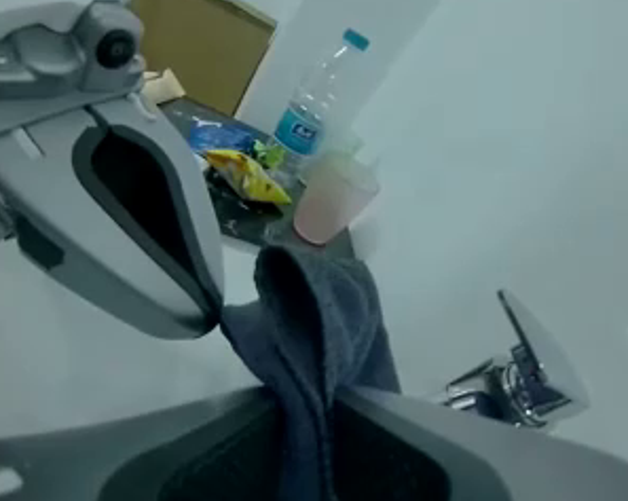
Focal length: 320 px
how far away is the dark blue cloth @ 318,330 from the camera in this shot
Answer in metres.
0.103

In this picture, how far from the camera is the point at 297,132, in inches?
14.8

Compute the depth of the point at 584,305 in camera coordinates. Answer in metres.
0.185

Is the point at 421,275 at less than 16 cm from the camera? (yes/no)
no

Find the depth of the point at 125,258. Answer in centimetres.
10.1

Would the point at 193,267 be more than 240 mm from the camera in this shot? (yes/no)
no

